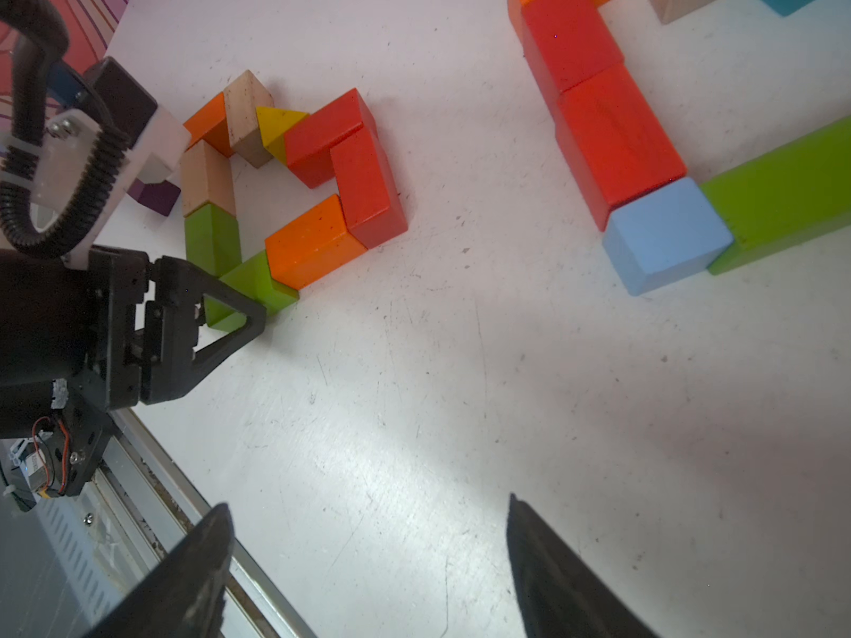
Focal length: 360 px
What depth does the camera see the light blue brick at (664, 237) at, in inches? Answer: 5.6 inches from the camera.
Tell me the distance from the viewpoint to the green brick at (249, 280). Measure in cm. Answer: The camera is 24.7 centimetres from the green brick at (249, 280).
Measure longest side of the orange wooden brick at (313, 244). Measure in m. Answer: Around 0.059 metres, longest side.
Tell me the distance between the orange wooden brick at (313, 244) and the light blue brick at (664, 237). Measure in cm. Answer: About 17.7 centimetres apart.
